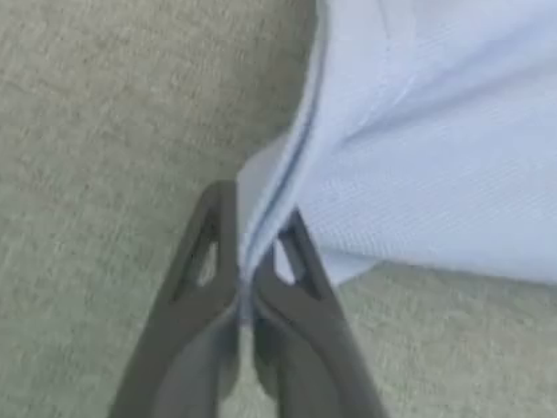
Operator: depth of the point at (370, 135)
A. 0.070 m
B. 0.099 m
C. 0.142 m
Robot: C. 0.142 m
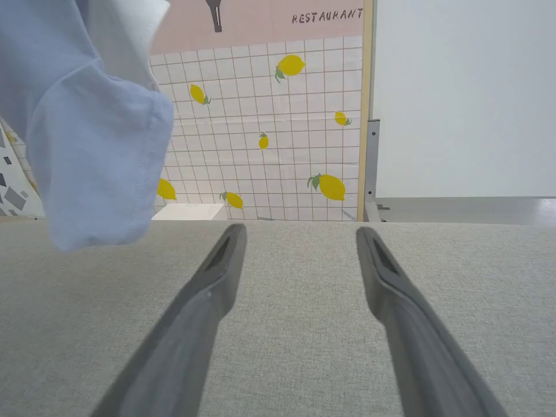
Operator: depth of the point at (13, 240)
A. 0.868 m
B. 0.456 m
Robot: B. 0.456 m
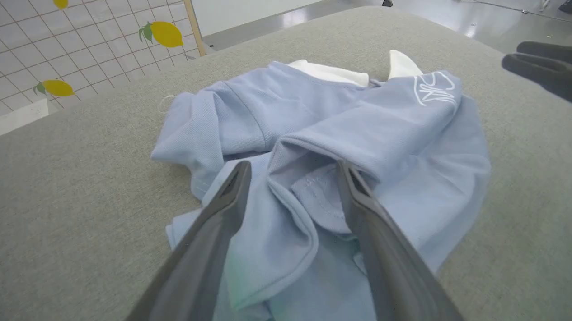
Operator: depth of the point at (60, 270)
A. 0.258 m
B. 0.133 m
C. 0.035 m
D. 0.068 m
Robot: B. 0.133 m
